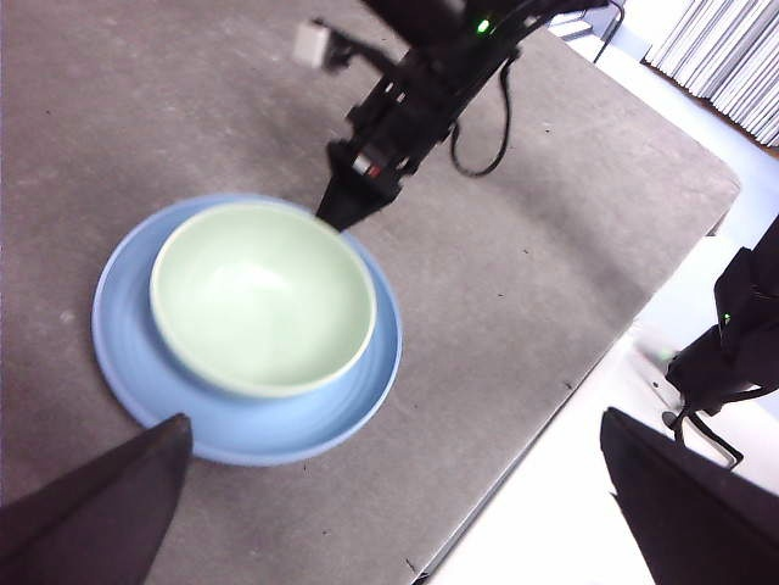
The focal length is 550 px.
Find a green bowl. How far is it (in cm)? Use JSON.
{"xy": [263, 297], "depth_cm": 41.4}
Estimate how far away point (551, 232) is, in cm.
63.4
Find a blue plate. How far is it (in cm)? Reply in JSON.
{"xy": [239, 432], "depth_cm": 35.9}
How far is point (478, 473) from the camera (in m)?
0.42
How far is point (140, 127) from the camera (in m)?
0.52
